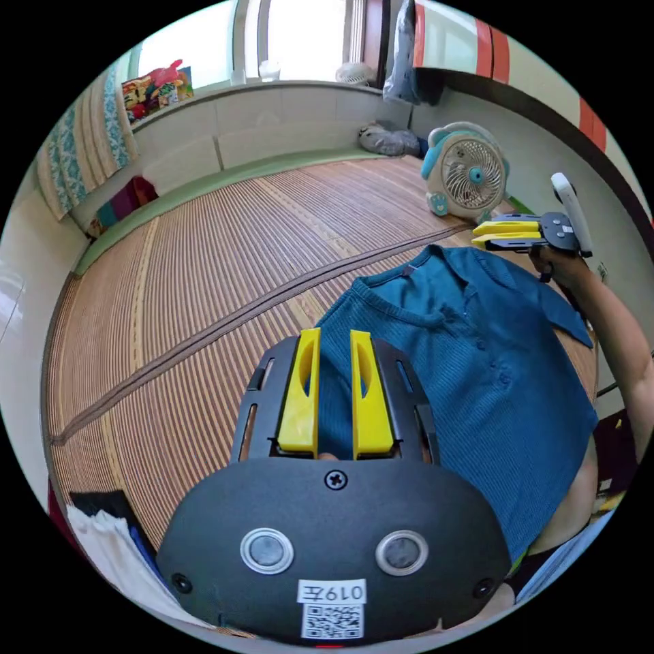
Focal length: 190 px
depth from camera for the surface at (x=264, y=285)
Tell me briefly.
0.288 m.
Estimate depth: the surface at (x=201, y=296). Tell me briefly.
It's roughly 0.283 m from the lens.
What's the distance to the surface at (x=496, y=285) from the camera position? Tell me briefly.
0.294 m or so.
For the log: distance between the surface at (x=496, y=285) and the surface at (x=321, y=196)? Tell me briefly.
0.482 m or so.
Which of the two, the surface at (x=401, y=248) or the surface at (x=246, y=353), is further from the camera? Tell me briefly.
The surface at (x=401, y=248) lies farther out.
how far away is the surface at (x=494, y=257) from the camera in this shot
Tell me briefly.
The surface at (x=494, y=257) sits about 0.331 m away.
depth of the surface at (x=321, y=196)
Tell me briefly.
Looks like 0.449 m.
